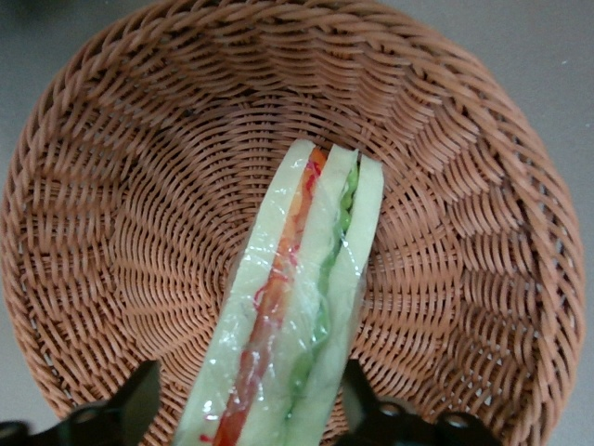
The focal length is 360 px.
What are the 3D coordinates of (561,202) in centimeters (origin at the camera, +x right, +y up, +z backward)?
(10.2, 1.0, -13.9)

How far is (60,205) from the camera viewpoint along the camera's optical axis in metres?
0.21

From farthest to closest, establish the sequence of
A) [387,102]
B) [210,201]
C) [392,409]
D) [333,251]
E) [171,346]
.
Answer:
[171,346] → [210,201] → [387,102] → [333,251] → [392,409]

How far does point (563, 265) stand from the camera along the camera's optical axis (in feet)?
0.47

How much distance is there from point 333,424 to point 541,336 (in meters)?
0.14

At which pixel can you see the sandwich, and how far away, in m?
(297,307), 0.133 m

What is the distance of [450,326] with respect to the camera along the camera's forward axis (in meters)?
0.20

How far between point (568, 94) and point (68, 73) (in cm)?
24.5

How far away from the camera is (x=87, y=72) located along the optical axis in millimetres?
166

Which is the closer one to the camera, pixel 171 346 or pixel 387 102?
pixel 387 102

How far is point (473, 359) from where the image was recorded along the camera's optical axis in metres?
0.19

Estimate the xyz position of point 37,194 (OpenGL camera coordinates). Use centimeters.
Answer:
(-14.3, 1.8, -19.5)

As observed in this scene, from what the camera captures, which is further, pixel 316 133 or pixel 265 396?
pixel 316 133

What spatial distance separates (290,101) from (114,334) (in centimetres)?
18.9

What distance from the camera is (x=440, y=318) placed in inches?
7.98

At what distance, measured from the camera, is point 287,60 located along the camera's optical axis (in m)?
0.17

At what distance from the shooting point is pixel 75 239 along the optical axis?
22.1 centimetres

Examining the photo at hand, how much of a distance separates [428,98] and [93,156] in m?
0.18
